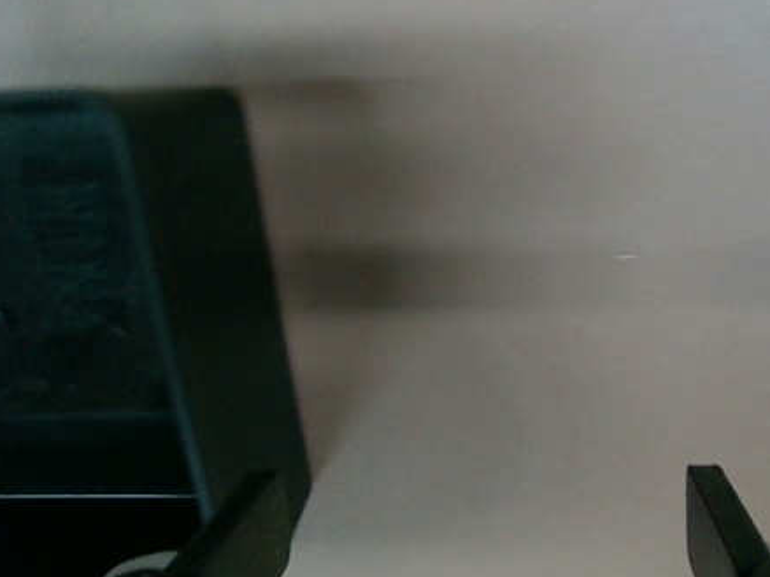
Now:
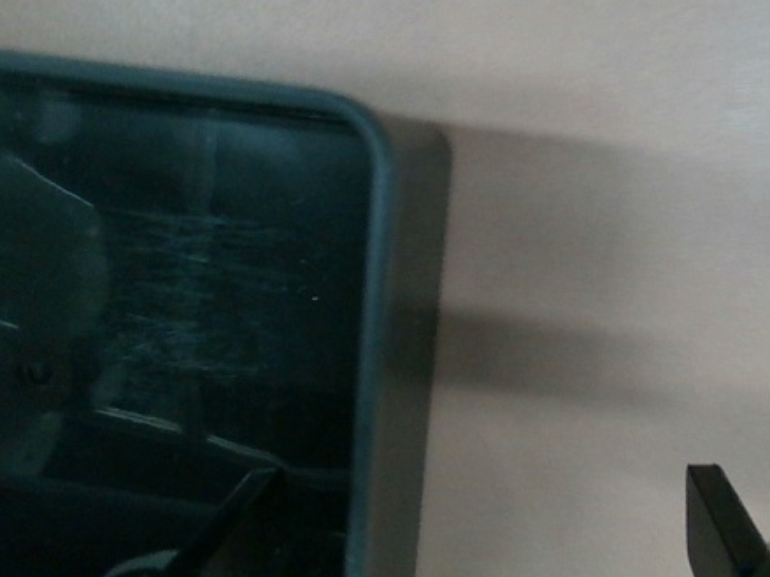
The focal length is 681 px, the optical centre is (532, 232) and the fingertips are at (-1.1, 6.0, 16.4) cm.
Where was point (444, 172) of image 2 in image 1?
[234, 128]
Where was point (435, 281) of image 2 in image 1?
[254, 225]
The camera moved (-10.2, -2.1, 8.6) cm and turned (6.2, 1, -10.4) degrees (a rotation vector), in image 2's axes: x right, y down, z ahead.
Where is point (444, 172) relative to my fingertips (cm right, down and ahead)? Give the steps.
In image 1: (234, 128)
Lens distortion: small
Without the rotation = (234, 128) rotated by (-6.2, -1, 10.4) degrees = (241, 149)
Parallax in x = 241 - 444 = -203 px
Pixels from centre = 241 - 532 = -291 px
Depth = (focal length * move right - pixels from centre * move ahead) / parallax = (681 * (-10.2) - (-291) * 8.6) / (-203) = (-6946.2 - (-2502.6)) / (-203) = -4443.6 / (-203) = 21.9 cm
Right of the camera = (x - centre x) * depth / focal length = (444 - 532) * 21.9 / 681 = -2.8 cm
Down from the camera = (y - centre y) * depth / focal length = (172 - 232) * 21.9 / 681 = -1.9 cm
From the fingertips = (right, down, depth) - fingertips = (-2.8, -1.9, 21.9) - (-1.1, 6.0, 16.4) = (-1.7, -7.9, 5.5) cm
Would the fingertips close on that exact spot? no
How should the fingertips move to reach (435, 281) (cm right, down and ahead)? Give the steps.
In image 1: (254, 225)
Lens distortion: small
Without the rotation = (254, 225) rotated by (-6.2, -1, 10.4) degrees = (239, 247)
Parallax in x = 239 - 435 = -196 px
Pixels from centre = 239 - 532 = -293 px
Depth = (focal length * move right - pixels from centre * move ahead) / parallax = (681 * (-10.2) - (-293) * 8.6) / (-196) = (-6946.2 - (-2519.8)) / (-196) = -4426.4 / (-196) = 22.6 cm
Right of the camera = (x - centre x) * depth / focal length = (435 - 532) * 22.6 / 681 = -3.2 cm
Down from the camera = (y - centre y) * depth / focal length = (281 - 232) * 22.6 / 681 = 1.6 cm
From the fingertips = (right, down, depth) - fingertips = (-3.2, 1.6, 22.6) - (-1.1, 6.0, 16.4) = (-2.1, -4.4, 6.2) cm
Would the fingertips close on that exact spot? no
